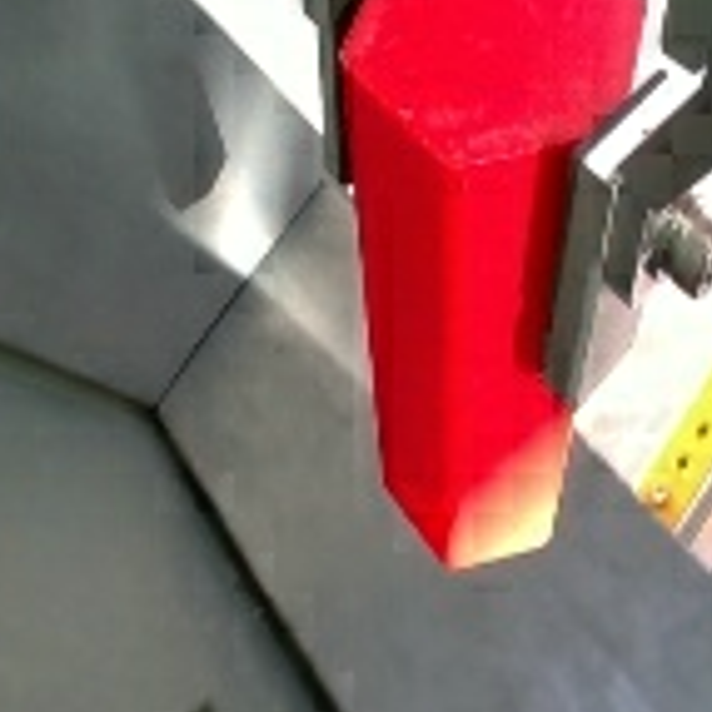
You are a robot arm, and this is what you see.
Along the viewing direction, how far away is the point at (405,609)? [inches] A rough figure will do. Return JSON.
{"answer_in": 15}
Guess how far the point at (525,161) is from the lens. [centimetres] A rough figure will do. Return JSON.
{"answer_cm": 11}
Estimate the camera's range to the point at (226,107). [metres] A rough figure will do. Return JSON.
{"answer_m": 0.52}
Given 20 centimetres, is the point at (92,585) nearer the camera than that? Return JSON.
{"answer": false}
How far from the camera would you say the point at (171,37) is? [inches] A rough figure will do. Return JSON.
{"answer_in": 19}
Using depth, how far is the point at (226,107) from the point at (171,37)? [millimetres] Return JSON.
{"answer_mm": 50}
